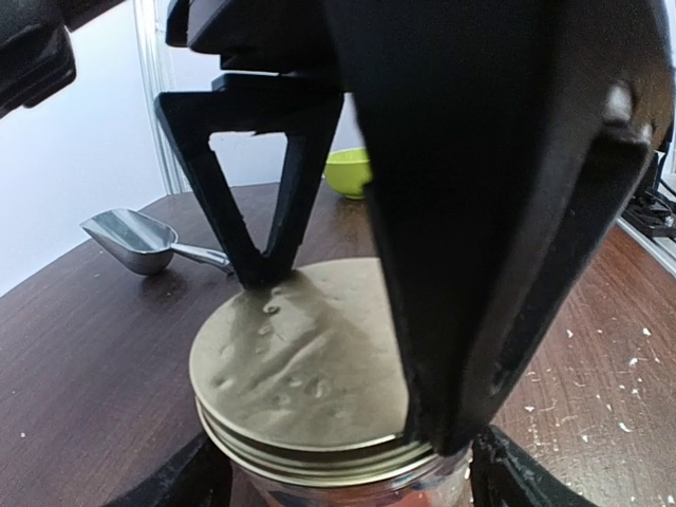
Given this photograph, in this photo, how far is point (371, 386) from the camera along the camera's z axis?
0.227 ft

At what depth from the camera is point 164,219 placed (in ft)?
1.56

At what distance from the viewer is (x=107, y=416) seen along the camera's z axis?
0.14 meters

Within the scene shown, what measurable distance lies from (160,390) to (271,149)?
0.52m

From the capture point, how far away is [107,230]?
289mm

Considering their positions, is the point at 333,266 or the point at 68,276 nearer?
the point at 333,266

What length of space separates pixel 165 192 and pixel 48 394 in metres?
0.60

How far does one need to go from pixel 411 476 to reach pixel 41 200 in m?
0.59

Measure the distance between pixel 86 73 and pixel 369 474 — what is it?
706mm

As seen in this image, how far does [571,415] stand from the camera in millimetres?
123

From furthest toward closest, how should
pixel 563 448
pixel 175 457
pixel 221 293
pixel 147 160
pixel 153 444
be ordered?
pixel 147 160 → pixel 221 293 → pixel 153 444 → pixel 563 448 → pixel 175 457

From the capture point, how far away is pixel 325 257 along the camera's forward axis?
0.28 m

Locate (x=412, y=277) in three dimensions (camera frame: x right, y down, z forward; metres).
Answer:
(0.007, 0.001, 0.035)

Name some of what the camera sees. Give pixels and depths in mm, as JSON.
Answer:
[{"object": "table", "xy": [96, 350], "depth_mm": 198}, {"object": "gold lid", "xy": [301, 354], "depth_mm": 81}, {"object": "jar", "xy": [329, 491], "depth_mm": 61}]

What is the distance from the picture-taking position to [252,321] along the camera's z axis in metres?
0.10

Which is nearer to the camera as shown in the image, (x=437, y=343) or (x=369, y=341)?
(x=437, y=343)

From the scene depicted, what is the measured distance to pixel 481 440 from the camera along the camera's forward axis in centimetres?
8.5

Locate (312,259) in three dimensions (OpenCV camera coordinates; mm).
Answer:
(-28, -4, 285)
